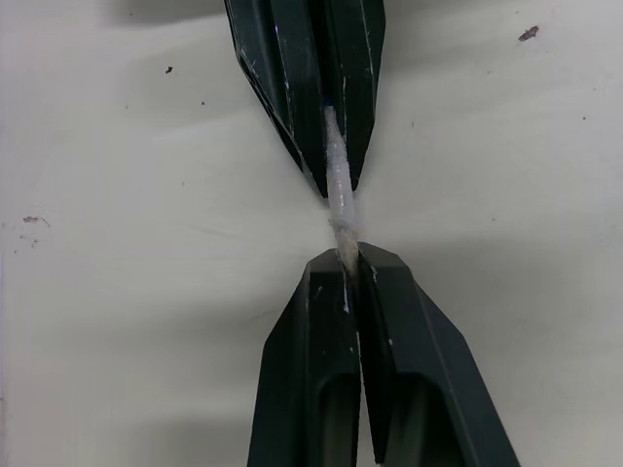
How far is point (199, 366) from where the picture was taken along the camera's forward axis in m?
0.094

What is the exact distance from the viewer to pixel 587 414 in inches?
3.47

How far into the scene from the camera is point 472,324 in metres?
0.093

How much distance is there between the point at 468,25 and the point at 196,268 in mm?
104

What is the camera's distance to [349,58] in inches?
3.47

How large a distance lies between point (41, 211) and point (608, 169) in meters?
0.155

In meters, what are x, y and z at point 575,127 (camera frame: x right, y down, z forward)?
(0.073, -0.028, 0.103)

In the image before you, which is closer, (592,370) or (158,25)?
(592,370)

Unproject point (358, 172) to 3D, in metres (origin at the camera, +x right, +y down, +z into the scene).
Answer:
(0.012, -0.015, 0.099)

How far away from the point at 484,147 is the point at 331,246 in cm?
5.0

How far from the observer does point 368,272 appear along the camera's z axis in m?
0.082

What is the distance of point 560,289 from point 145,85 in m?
0.125

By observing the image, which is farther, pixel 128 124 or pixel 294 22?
pixel 128 124

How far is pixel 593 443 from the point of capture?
3.42 inches

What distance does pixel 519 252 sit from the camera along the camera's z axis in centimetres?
9.7

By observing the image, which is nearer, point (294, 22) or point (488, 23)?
point (294, 22)

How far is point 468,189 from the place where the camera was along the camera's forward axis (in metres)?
0.100

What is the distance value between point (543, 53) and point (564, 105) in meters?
0.017

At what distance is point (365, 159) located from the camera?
10.0 cm

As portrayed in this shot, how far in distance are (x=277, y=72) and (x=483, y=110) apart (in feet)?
0.195

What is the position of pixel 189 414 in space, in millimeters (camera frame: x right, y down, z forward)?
(-30, 45, 92)
